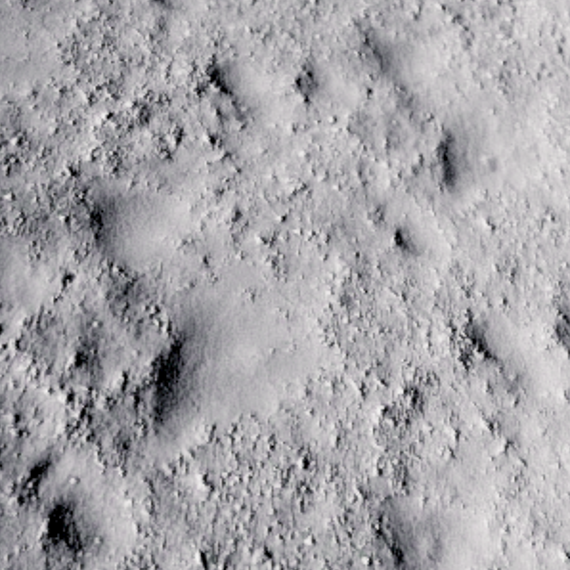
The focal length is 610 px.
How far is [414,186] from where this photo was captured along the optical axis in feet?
22.7

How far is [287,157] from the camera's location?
6.77 meters

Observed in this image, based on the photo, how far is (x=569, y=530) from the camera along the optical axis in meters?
5.50

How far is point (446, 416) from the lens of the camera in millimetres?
5823

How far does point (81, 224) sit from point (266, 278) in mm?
1812

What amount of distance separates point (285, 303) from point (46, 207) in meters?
2.42

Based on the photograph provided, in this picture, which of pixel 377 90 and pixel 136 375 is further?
pixel 377 90

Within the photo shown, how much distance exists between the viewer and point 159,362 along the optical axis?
18.4 feet

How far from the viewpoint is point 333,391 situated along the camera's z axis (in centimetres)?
576

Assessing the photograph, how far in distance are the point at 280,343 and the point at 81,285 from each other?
1.87 metres

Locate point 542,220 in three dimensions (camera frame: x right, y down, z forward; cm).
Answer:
(308, -77, 697)

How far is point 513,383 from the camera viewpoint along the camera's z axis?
6.05m

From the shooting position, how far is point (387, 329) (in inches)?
241

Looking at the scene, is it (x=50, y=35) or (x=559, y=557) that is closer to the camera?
(x=559, y=557)

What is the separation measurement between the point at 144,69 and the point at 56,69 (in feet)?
2.91

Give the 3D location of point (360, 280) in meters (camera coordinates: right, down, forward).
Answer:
(0.81, -0.06, 6.30)

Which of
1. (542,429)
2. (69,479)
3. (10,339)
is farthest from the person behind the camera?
(542,429)

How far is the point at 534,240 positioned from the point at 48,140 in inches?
210

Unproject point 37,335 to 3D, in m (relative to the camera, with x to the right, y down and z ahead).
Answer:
(-2.08, 0.42, 5.52)

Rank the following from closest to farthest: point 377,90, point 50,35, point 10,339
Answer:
point 10,339, point 50,35, point 377,90

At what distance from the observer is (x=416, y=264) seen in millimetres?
6489

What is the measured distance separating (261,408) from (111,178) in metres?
2.72

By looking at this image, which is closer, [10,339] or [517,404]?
[10,339]
